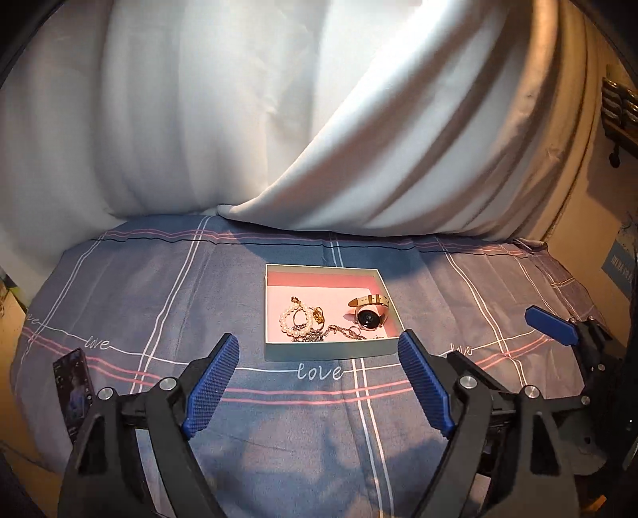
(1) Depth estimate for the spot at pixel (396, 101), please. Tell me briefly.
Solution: Close to 0.241 meters.
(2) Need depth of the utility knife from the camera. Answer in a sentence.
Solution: I can't see the utility knife here.
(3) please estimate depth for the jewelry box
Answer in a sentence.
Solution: I'd estimate 0.315 meters.
